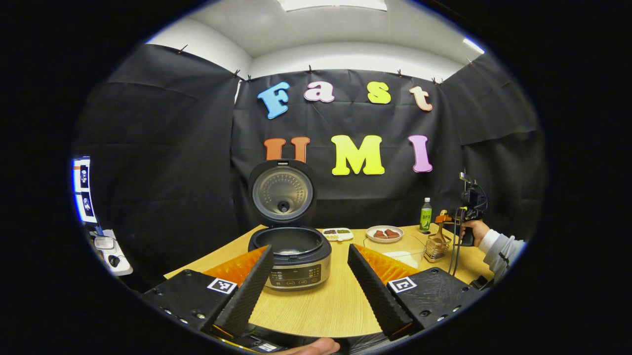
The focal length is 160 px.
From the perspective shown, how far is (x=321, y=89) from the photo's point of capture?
0.985 metres

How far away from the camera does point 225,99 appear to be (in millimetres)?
891

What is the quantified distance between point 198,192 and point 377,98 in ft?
4.574

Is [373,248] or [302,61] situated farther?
[302,61]

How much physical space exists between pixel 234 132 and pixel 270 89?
1.551 feet

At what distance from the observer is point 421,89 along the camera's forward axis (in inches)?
33.58

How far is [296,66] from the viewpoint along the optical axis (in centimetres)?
110.3

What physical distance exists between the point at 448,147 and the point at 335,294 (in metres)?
1.162

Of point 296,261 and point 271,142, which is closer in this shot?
point 296,261

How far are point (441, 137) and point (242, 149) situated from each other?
1.412 m

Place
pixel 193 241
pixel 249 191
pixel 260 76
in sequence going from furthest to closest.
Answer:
1. pixel 260 76
2. pixel 193 241
3. pixel 249 191

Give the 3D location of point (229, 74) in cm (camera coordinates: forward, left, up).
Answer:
(85.4, 68.3, 95.6)

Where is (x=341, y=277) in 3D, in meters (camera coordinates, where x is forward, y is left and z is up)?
(0.381, -0.081, -0.334)

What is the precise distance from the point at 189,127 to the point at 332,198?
103.1 centimetres

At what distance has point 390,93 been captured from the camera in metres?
0.936

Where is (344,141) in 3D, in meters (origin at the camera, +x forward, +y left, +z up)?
(0.966, -0.191, 0.276)

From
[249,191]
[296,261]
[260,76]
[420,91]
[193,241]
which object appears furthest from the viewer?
[260,76]

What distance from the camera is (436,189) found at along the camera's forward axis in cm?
82.0

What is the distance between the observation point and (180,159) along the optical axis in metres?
0.650

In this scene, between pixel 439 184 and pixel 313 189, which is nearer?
pixel 313 189

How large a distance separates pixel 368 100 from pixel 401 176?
645mm

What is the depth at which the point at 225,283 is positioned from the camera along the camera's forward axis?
0.063 meters

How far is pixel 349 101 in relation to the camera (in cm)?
96.4
